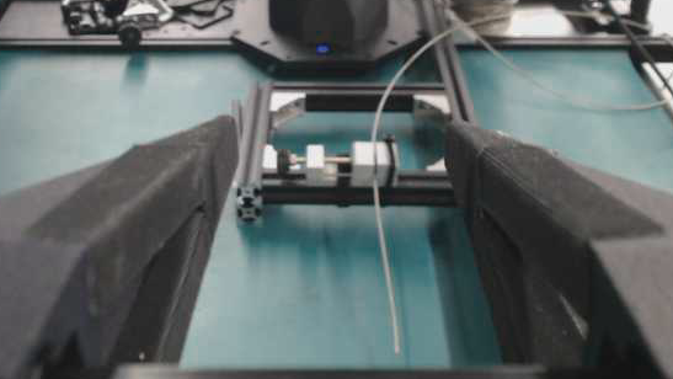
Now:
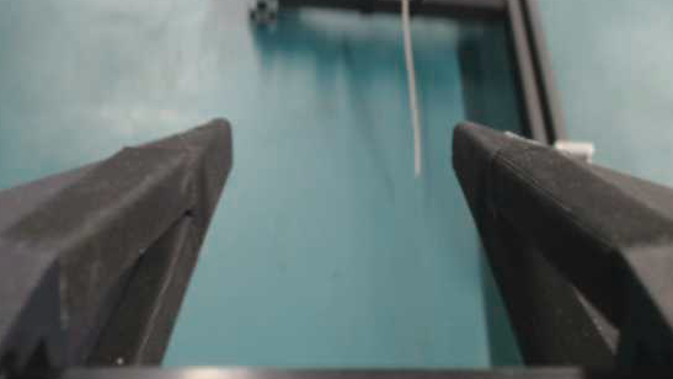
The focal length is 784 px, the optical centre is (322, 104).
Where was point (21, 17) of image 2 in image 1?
hidden
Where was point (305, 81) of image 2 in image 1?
[290, 270]
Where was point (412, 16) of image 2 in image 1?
[384, 202]
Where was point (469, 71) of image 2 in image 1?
[440, 251]
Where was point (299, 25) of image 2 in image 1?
[282, 220]
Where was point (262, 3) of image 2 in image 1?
[248, 200]
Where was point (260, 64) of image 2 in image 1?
[248, 257]
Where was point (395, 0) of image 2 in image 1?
[366, 187]
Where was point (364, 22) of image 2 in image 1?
[342, 214]
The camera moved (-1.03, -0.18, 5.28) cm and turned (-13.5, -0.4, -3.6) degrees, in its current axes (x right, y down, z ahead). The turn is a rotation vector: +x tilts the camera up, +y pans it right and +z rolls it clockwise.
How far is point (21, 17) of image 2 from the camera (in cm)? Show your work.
In image 1: hidden, so can't triangulate
Estimated depth ≈ 51.6 cm
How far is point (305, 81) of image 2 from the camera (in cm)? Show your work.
In image 1: (290, 270)
Lens distortion: small
Without the rotation = (290, 270) rotated by (13.5, 0.4, 3.6) degrees = (292, 81)
Shift in x = 292 − 305 = -13 px
Pixels from centre = 292 − 322 = -30 px
Depth = (focal length × move right − pixels from centre × move ahead) ÷ shift = (784 × (-1.03) − (-30) × 5.28) ÷ (-13) = (-807.52 − (-158.4)) ÷ (-13) = -649.12 ÷ (-13) = 49.9 cm
